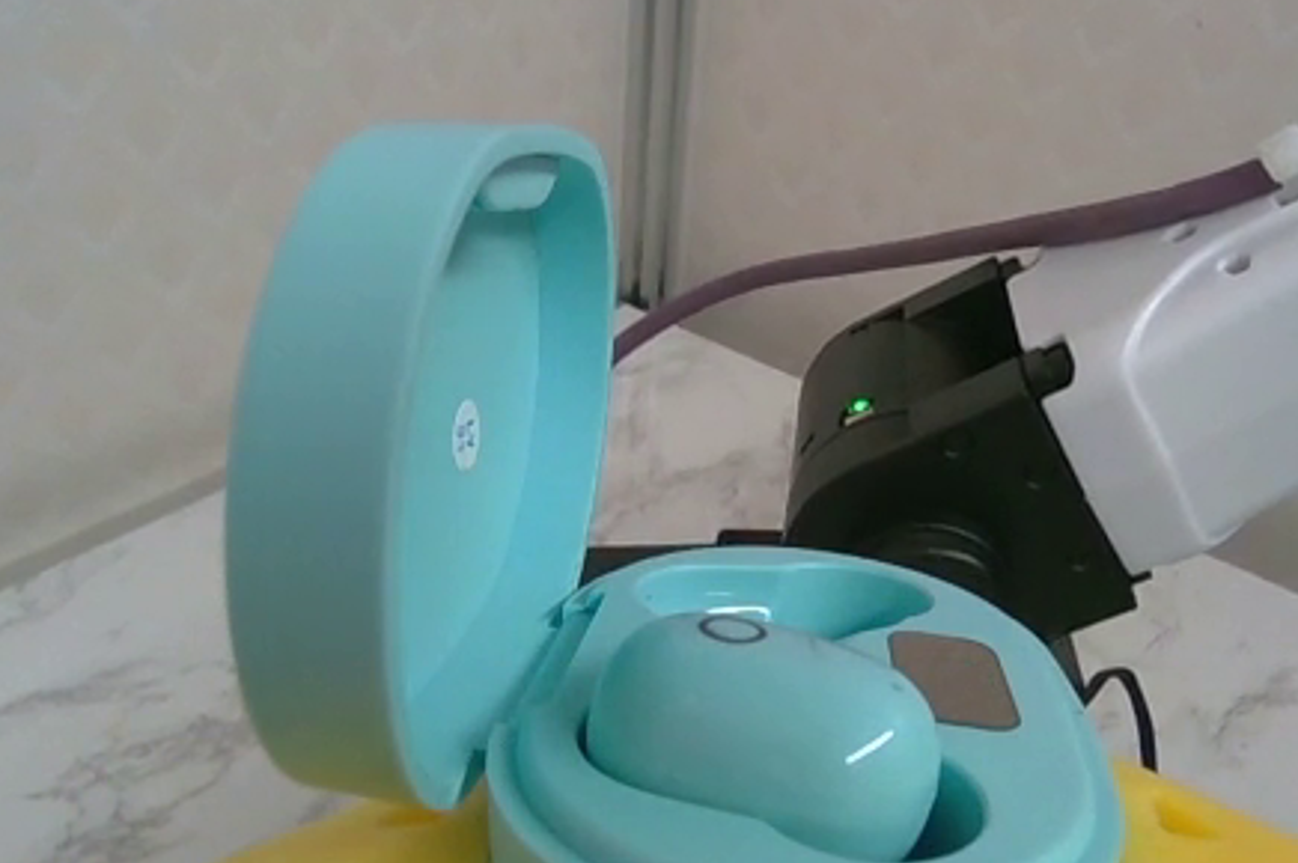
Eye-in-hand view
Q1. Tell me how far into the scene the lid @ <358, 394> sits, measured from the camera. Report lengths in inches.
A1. Its depth is about 2.0 inches.

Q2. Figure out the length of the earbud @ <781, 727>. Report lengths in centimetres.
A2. 2.0 centimetres.

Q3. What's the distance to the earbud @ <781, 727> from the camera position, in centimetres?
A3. The earbud @ <781, 727> sits about 6.3 centimetres away.

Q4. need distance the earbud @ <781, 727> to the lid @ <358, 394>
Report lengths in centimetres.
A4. Approximately 2.8 centimetres.

